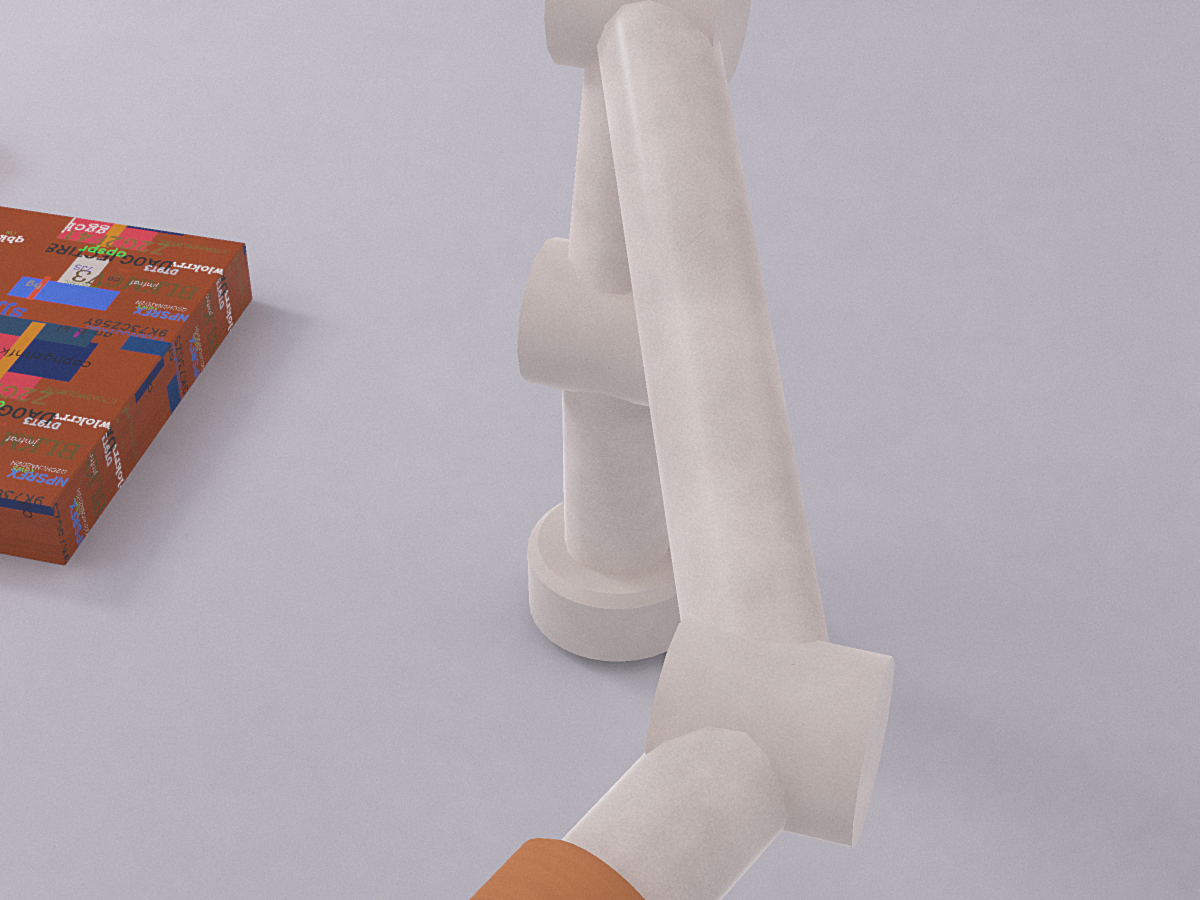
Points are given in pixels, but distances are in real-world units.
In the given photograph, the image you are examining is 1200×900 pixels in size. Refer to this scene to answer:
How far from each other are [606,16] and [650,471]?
16.9cm

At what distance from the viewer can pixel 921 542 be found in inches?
33.00

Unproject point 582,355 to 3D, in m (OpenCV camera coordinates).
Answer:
(-0.006, -0.032, 0.704)

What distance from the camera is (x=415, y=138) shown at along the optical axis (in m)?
1.091

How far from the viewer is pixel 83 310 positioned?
0.911 meters

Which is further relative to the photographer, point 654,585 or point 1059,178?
point 1059,178

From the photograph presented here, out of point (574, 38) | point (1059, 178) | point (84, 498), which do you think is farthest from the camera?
point (1059, 178)

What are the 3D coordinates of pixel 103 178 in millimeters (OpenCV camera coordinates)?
(-255, -139, 1060)

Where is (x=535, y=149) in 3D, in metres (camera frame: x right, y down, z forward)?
(-0.034, -0.157, 1.081)

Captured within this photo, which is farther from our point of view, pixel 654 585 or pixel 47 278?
pixel 47 278

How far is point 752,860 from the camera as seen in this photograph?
53.8cm

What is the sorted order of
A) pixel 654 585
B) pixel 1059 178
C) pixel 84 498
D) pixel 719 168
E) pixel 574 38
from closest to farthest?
1. pixel 719 168
2. pixel 574 38
3. pixel 654 585
4. pixel 84 498
5. pixel 1059 178

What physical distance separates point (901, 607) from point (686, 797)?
301 millimetres

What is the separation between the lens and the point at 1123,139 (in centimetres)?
108.8

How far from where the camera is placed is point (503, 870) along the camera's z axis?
515mm

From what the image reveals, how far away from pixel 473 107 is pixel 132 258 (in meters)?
0.246

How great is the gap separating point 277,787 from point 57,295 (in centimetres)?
29.2

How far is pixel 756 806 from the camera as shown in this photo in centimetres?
53.1

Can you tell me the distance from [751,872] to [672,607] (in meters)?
0.111

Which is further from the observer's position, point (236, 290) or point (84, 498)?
point (236, 290)

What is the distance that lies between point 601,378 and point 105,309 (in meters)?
0.300

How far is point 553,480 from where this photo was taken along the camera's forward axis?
86.9 centimetres

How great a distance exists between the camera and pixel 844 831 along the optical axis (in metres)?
0.539
